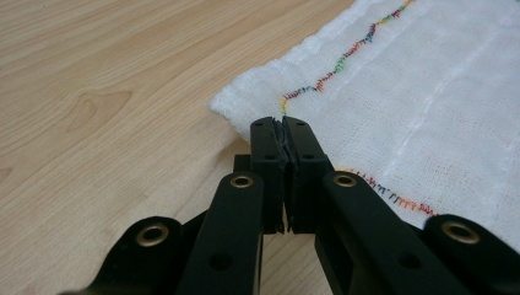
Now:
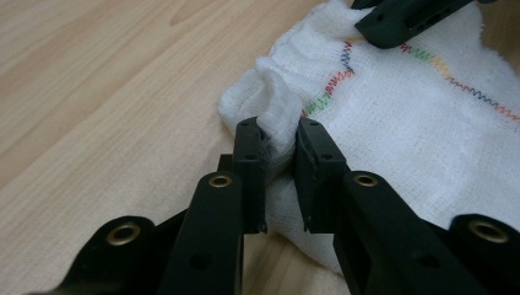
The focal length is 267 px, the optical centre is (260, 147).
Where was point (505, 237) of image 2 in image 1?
on the gripper
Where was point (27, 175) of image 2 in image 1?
[242, 40]
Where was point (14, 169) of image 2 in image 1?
[234, 36]
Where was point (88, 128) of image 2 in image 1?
[276, 24]
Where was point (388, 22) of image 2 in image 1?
moved
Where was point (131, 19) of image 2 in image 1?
out of view
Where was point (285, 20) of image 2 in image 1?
out of view
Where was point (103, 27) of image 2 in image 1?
out of view
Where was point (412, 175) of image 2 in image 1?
[490, 80]
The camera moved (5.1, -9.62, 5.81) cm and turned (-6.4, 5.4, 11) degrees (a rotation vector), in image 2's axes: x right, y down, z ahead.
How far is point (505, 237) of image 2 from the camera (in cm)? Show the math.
Match in image 1: it moves with the camera, so can't triangulate
Depth by eye ≈ 5.5 cm
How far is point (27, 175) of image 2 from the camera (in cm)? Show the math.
Match in image 1: (242, 40)
Lens distortion: small
Corrected for the turn = (242, 40) rotated by (6.4, -5.4, -11) degrees = (190, 10)
Disparity in y = 10 − 175 = -165 px
Pixels from centre = 10 − 147 = -137 px
Depth = (focal length × move down − pixels from centre × move ahead) ÷ disparity = (267 × (-9.62) − (-137) × 5.81) ÷ (-165) = (-2568.54 − (-795.97)) ÷ (-165) = -1772.57 ÷ (-165) = 10.7 cm
